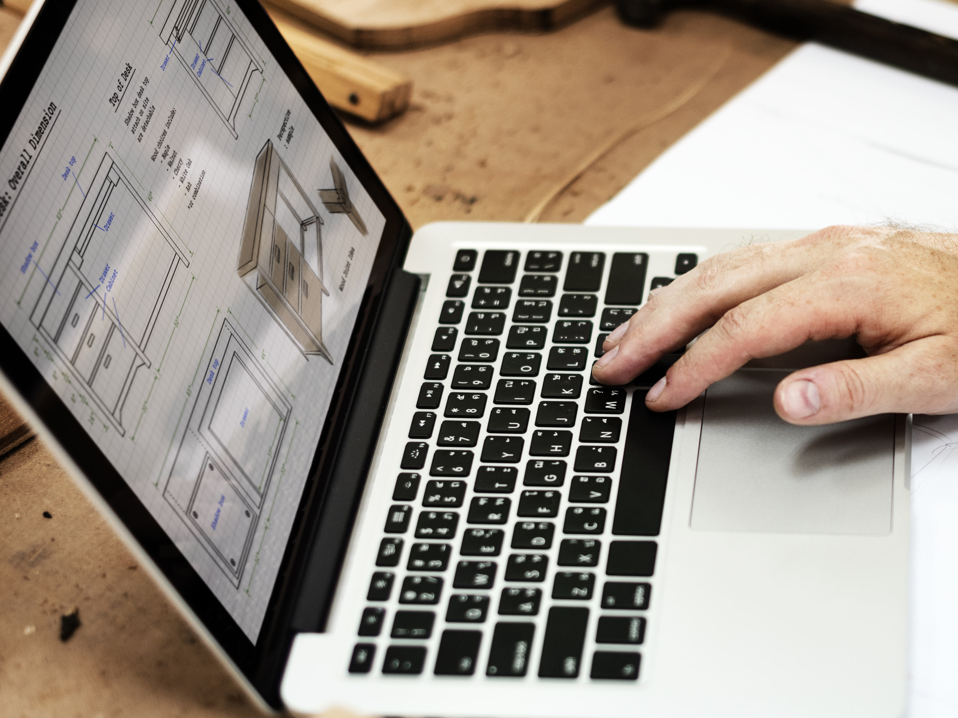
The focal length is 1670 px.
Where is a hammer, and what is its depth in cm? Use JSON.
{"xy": [825, 27], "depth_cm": 122.7}
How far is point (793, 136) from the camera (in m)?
1.151
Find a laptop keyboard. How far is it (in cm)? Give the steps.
Pixel: (525, 482)
Endpoints: (488, 675), (568, 252)
Apparent size = √((568 - 488)² + (675 - 252)²) = 430 px
Physical size ≈ 22.4 cm
Depth = focal length × physical size / apparent size = 1670 × 22.4 / 430 = 87.0 cm
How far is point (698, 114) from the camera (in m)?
1.182
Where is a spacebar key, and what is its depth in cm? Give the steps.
Pixel: (643, 470)
Endpoints: (635, 535), (641, 394)
Apparent size = √((641 - 635)² + (535 - 394)²) = 141 px
Physical size ≈ 7.5 cm
Depth = focal length × physical size / apparent size = 1670 × 7.5 / 141 = 88.8 cm
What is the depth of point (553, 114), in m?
1.188
